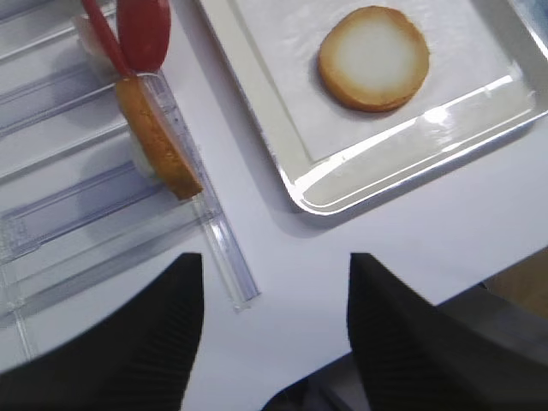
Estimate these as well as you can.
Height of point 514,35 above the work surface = 1.7 centimetres
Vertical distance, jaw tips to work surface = 22.4 centimetres
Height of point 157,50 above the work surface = 4.9 centimetres
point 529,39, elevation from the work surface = 2.7 centimetres
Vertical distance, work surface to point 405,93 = 1.9 centimetres
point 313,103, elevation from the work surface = 0.0 centimetres
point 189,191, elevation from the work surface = 5.7 centimetres
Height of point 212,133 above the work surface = 0.0 centimetres
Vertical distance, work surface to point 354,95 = 1.9 centimetres
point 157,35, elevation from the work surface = 5.7 centimetres
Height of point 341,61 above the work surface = 1.9 centimetres
